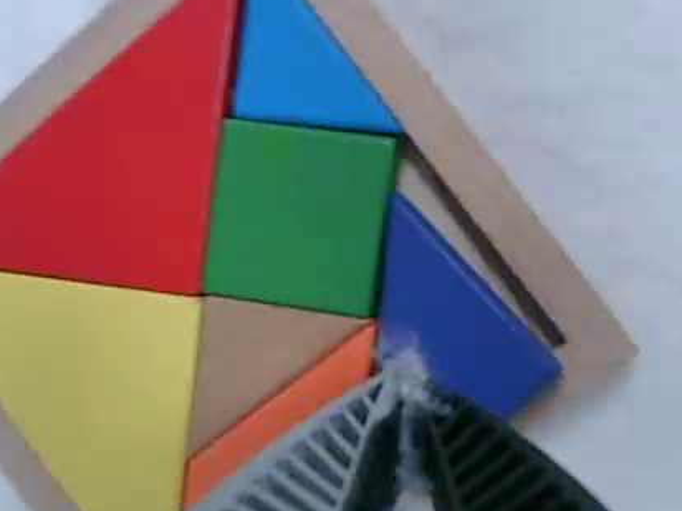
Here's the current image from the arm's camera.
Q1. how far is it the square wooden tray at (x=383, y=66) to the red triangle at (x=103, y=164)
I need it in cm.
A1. about 6.0cm

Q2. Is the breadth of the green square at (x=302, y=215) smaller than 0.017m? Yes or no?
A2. no

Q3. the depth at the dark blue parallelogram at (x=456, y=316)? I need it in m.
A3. about 0.143m

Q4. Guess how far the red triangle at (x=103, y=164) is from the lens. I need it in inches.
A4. about 5.9in

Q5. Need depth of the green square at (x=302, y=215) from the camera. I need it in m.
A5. about 0.144m

